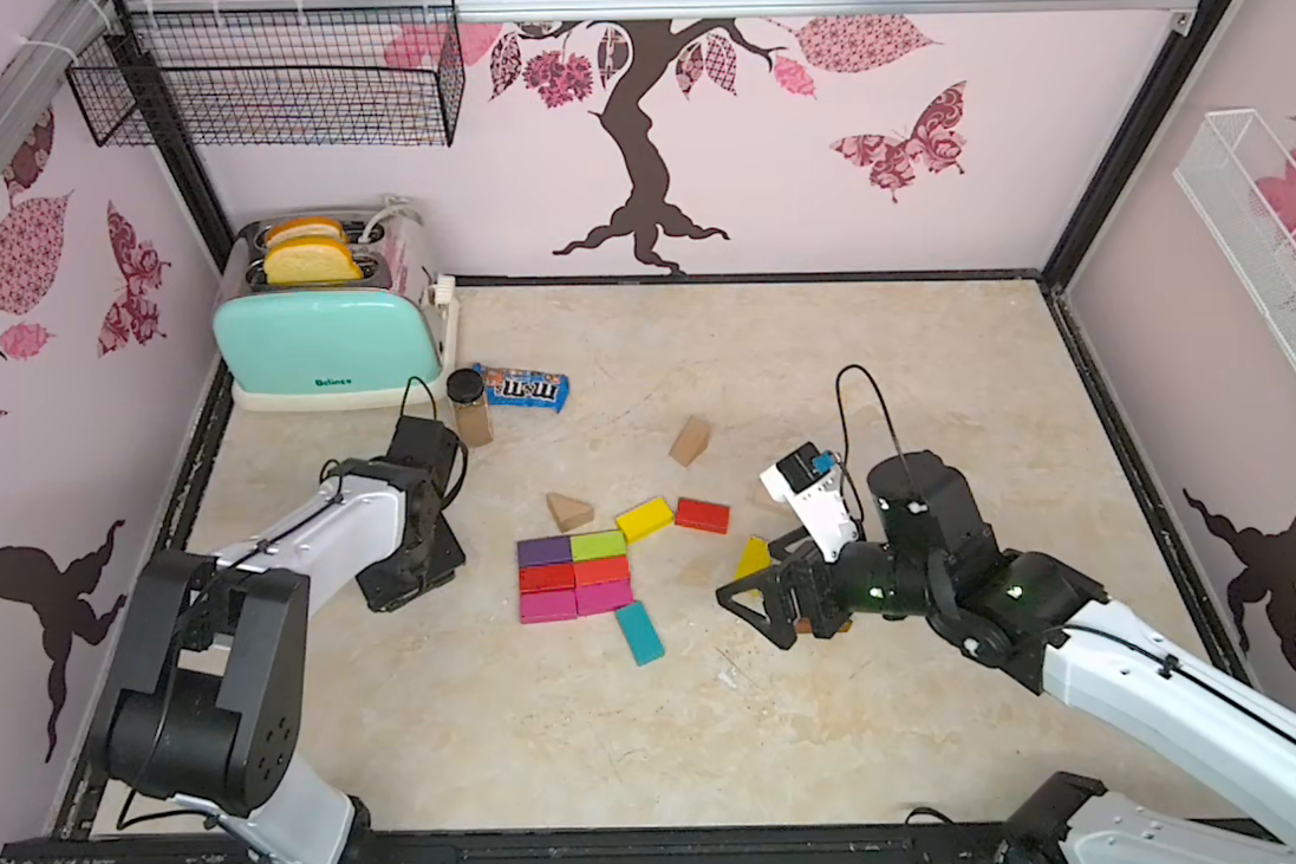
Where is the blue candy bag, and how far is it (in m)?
(512, 387), 1.100 m
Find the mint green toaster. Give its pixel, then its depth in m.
(327, 304), 0.970 m
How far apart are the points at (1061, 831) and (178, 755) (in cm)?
61.5
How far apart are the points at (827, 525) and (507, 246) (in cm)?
70.8
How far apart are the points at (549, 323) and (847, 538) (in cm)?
58.9
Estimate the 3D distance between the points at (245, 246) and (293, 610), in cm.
69.6
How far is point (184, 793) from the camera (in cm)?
46.1
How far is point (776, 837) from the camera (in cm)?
78.4
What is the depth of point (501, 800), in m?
0.808
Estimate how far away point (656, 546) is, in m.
0.970
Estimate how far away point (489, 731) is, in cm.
85.2
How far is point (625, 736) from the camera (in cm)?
84.3
